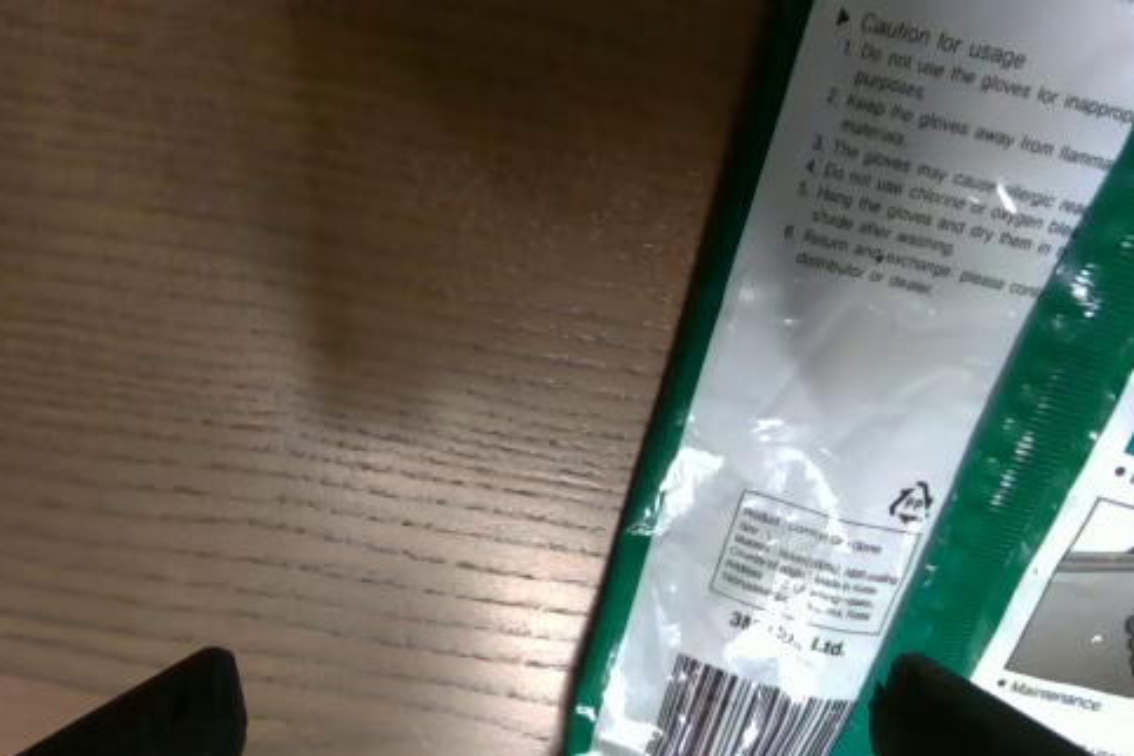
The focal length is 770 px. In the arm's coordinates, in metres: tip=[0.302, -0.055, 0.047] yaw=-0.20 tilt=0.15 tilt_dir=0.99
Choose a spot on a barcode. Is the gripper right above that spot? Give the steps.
Barcode: at (745, 740)
Where the gripper would land: (534, 512)
Error right in the picture: about 0.042 m
Error up in the picture: about -0.045 m
Picture right, in the arm's axes = (cos(yaw), sin(yaw)) = (cos(-0.20), sin(-0.20)) = (0.980, -0.199)
Picture up, in the arm's axes = (-sin(yaw), cos(yaw)) = (0.199, 0.980)
Move = error right * picture right + error up * picture up = 0.042 * (0.980, -0.199) + (-0.045) * (0.199, 0.980) = (0.032, -0.052) m
Target = tip + move = (0.302, -0.055) + (0.032, -0.052) = (0.334, -0.107) m
Length of the move = sqrt(0.032^2 + (-0.052)^2) = 0.061 m
Lined up (within 0.02 m)? 0.061 >= 0.02, so no
